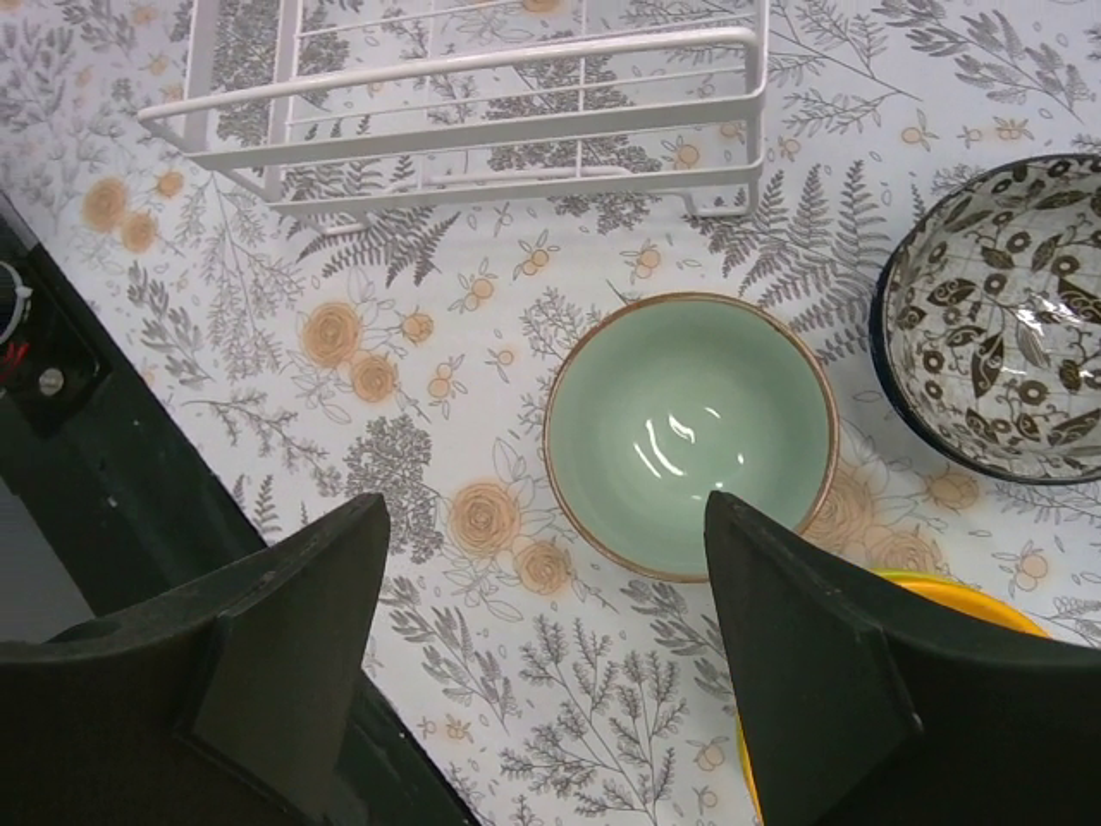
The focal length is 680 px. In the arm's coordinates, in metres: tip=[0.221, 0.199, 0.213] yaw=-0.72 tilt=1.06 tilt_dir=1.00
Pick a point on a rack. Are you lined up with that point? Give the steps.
Rack: at (460, 102)
Going straight down, the gripper lands at: (642, 522)
Gap right in the image ≈ -0.104 m
Gap up in the image ≈ 0.245 m
Image right, in the arm's axes = (cos(yaw), sin(yaw)) = (cos(-0.72), sin(-0.72)) = (0.752, -0.659)
Image up, in the arm's axes = (-sin(yaw), cos(yaw)) = (0.659, 0.752)
Move = gap right * image right + gap up * image up = -0.104 * (0.752, -0.659) + 0.245 * (0.659, 0.752) = (0.083, 0.253) m
New position = tip + move = (0.221, 0.199) + (0.083, 0.253) = (0.304, 0.452) m
Distance to move = sqrt(0.083^2 + 0.253^2) = 0.266 m
Lined up (within 0.02 m)? 0.266 >= 0.02, so no
